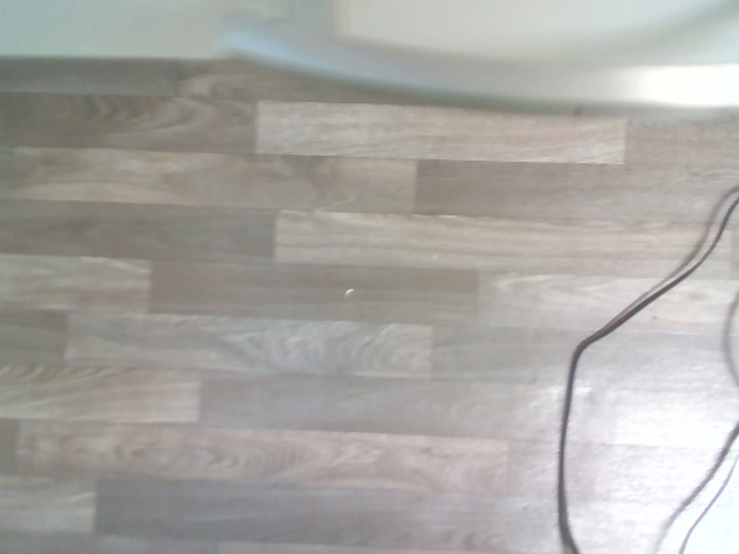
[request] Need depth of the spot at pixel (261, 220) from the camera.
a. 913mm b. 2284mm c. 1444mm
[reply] a
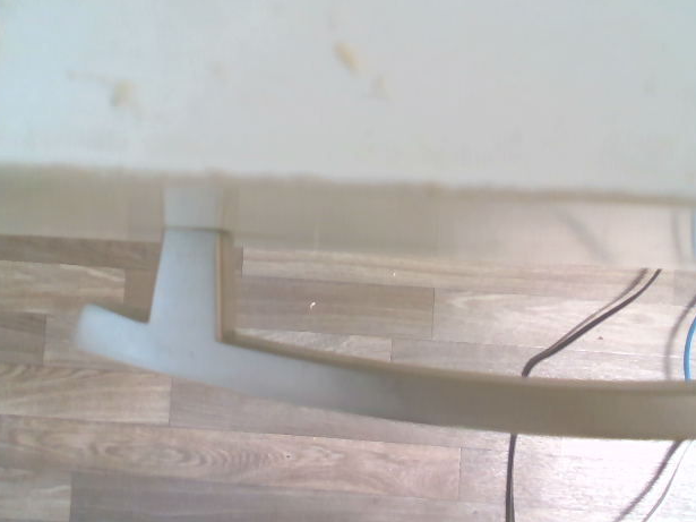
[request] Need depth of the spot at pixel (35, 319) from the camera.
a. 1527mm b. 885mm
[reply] b
